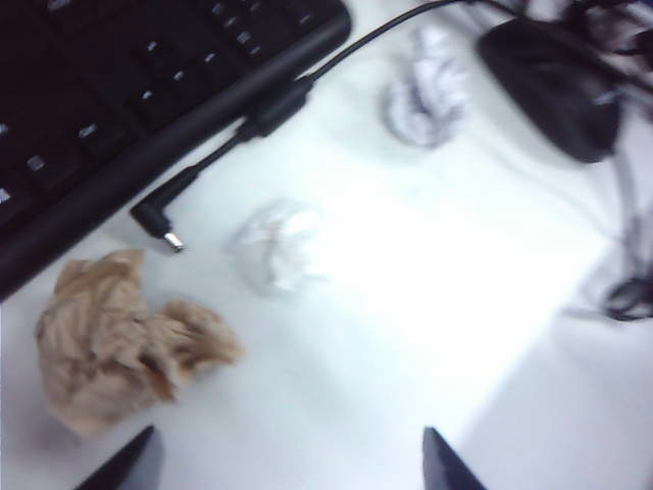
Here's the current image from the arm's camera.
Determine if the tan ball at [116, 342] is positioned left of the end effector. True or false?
true

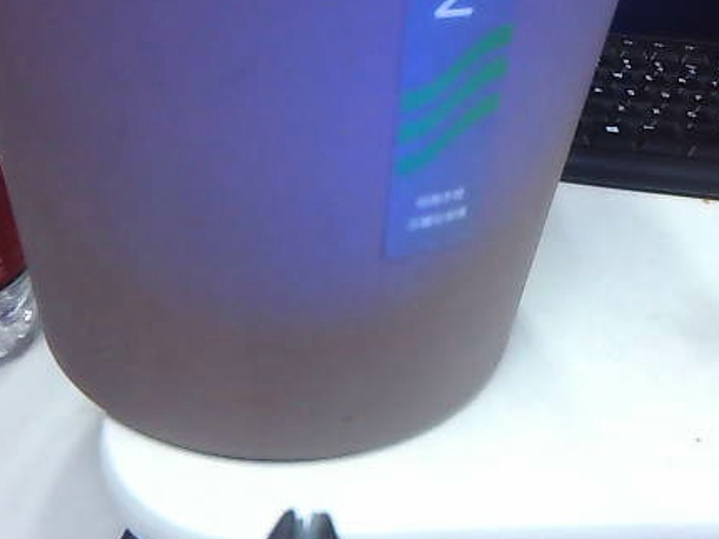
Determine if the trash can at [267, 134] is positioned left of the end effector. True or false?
true

